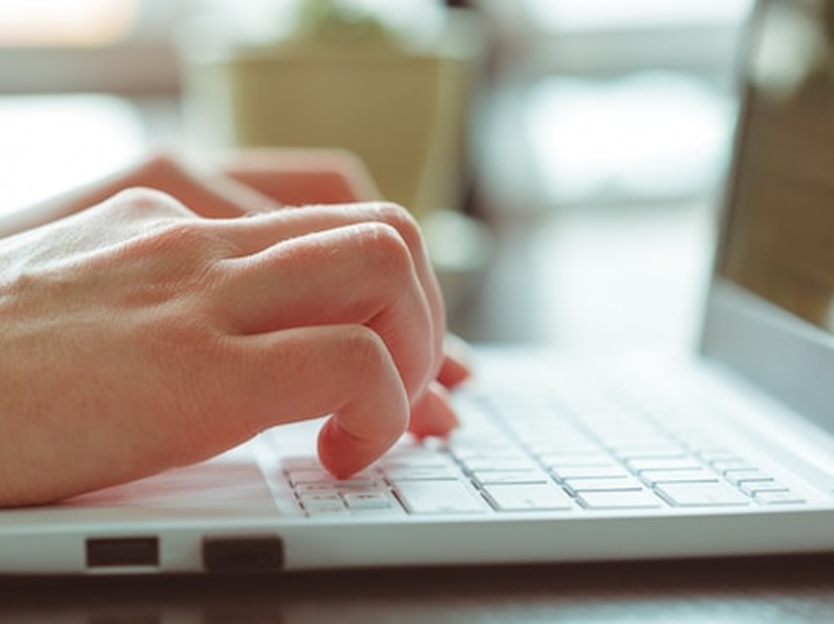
**Let me know the length of the keyboard key seen at <702, 494>. Answer in cm.**
1.8 cm

**Estimate the distance between the camera and the keyboard key seen at <702, 494>.
[a] 80.3 cm [b] 47.4 cm**
[b]

